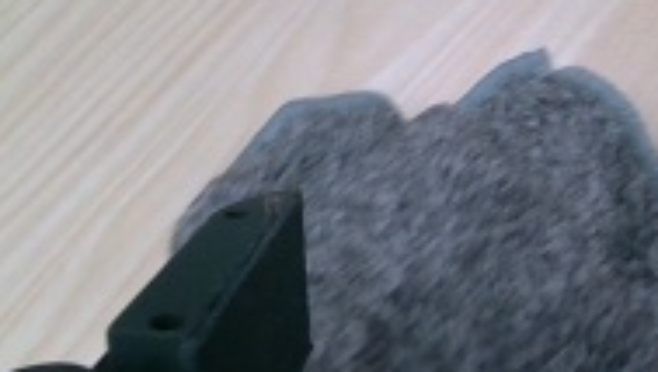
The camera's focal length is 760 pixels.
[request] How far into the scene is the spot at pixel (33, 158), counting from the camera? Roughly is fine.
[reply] Roughly 25 cm.
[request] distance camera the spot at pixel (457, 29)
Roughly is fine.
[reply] Roughly 22 cm.
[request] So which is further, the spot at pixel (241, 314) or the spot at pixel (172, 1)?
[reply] The spot at pixel (172, 1).
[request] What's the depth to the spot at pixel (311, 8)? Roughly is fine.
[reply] Roughly 25 cm.
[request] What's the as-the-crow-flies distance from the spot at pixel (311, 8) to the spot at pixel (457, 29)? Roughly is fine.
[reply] Roughly 5 cm.
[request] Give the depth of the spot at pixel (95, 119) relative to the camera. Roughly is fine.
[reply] Roughly 25 cm.
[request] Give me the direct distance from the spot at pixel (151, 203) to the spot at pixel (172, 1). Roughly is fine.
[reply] Roughly 8 cm.
